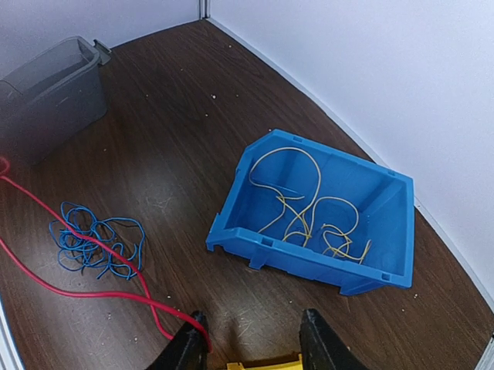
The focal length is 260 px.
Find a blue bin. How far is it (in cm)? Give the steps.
Position in the image: (380, 192)
Opposite edges: (303, 276), (346, 153)
Size in the image = √((346 - 303)² + (276 - 153)²) = 130 px
Physical size ≈ 16.8 cm
Distance from the camera = focal length · physical size / size in the image = 260 · 16.8 / 130 = 33.6 cm
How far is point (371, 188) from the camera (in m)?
0.34
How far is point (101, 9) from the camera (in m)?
0.52
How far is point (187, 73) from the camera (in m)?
0.54
